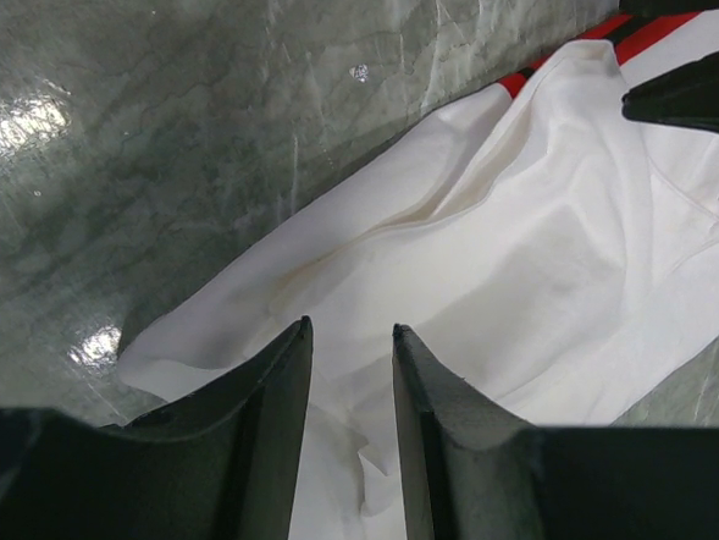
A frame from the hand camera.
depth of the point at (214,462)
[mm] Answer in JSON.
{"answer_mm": 61}

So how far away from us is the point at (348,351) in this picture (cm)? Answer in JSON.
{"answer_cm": 21}

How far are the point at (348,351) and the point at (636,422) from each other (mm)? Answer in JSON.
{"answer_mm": 256}

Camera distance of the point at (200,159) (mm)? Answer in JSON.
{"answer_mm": 162}

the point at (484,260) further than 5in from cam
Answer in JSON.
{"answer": true}

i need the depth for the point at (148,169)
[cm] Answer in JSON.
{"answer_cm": 16}

